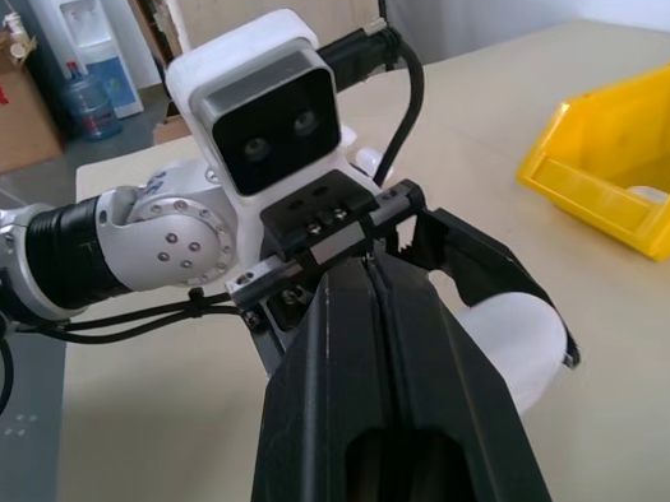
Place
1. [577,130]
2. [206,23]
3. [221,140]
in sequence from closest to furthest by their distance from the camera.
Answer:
[221,140] < [577,130] < [206,23]

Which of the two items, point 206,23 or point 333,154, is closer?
point 333,154

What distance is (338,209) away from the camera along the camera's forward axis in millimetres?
180

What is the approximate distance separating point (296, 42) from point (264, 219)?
0.06 m

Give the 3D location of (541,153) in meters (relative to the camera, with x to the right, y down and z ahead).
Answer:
(0.159, -0.075, 0.383)

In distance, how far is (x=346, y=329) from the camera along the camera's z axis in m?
0.07

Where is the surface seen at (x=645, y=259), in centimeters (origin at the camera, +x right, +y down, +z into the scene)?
(21.0, 0.6, 33.6)

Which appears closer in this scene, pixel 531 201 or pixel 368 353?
pixel 368 353

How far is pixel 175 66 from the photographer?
157 millimetres

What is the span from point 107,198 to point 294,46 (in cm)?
15.7

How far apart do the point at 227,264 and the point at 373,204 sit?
4.68 inches

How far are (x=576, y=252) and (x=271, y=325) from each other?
0.26m

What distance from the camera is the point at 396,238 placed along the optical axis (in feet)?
0.66

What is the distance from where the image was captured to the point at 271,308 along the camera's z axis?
0.18 meters

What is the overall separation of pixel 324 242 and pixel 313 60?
0.06 meters

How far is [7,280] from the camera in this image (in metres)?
0.26

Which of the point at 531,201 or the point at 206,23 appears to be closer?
the point at 531,201

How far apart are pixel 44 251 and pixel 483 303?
8.90 inches

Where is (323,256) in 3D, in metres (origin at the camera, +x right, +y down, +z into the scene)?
(-0.004, 0.002, 0.178)

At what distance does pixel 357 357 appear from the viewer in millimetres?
65

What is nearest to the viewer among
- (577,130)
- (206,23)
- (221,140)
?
(221,140)

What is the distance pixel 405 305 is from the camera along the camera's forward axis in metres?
0.07

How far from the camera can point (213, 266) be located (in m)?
0.27
